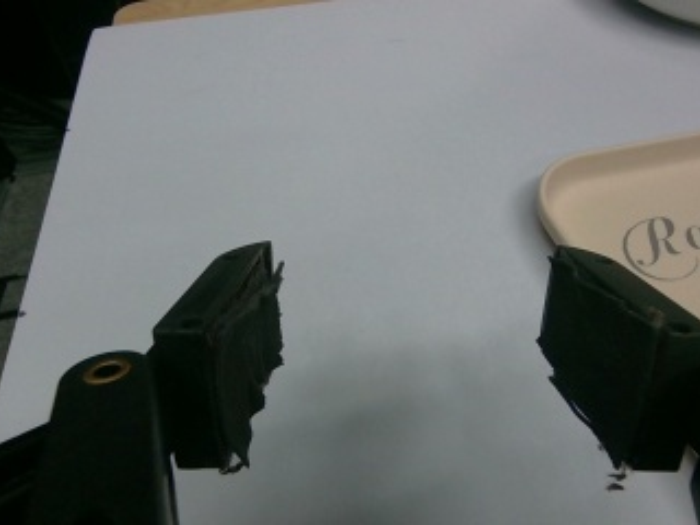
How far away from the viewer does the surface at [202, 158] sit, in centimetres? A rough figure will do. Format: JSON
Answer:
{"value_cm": 25}
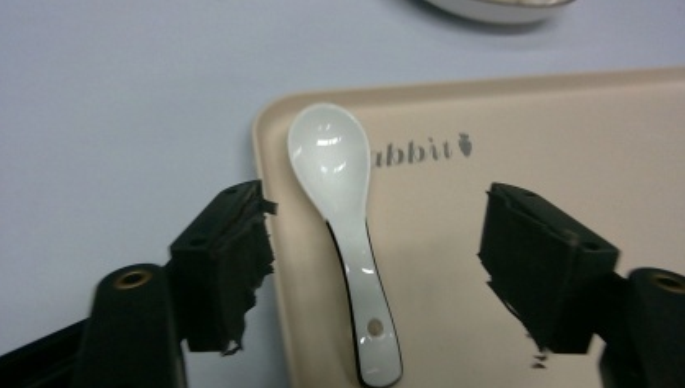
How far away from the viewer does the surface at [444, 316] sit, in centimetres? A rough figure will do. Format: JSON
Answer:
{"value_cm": 15}
